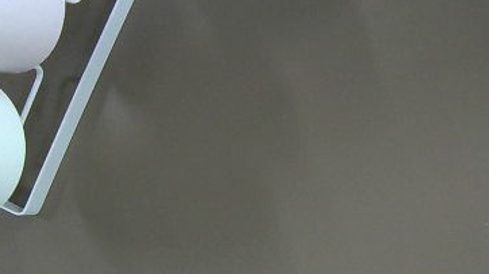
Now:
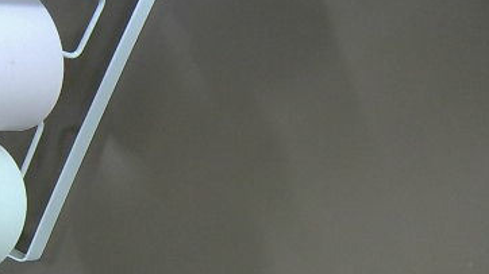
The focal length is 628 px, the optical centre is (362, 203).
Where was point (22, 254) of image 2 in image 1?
[19, 208]
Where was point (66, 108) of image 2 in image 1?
[67, 57]
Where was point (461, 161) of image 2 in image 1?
[478, 117]
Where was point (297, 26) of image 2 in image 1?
out of view
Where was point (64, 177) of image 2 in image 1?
[64, 130]
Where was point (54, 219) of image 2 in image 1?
[54, 174]
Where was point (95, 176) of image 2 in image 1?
[96, 129]
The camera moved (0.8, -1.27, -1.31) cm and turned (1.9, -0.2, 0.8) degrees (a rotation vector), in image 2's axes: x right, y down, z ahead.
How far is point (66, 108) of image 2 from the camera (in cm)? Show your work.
Same point in image 1: (67, 57)
Lens distortion: small
With the camera's turn undone = (67, 57) rotated by (-1.9, 0.2, -0.8) degrees = (70, 83)
Disparity in y = 83 − 108 = -25 px
Pixels from centre = 83 − 203 = -120 px
Depth = (focal length × move down − pixels from centre × move ahead) ÷ disparity = (628 × (-1.27) − (-120) × (-1.31)) ÷ (-25) = (-797.56 − 157.2) ÷ (-25) = -954.76 ÷ (-25) = 38.2 cm
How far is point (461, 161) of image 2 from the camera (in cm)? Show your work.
Same point in image 1: (478, 117)
Lens distortion: small
With the camera's turn undone = (478, 117) rotated by (-1.9, 0.2, -0.8) degrees = (479, 136)
Disparity in y = 136 − 161 = -25 px
Pixels from centre = 136 − 203 = -67 px
Depth = (focal length × move down − pixels from centre × move ahead) ÷ disparity = (628 × (-1.27) − (-67) × (-1.31)) ÷ (-25) = (-797.56 − 87.77) ÷ (-25) = -885.33 ÷ (-25) = 35.4 cm
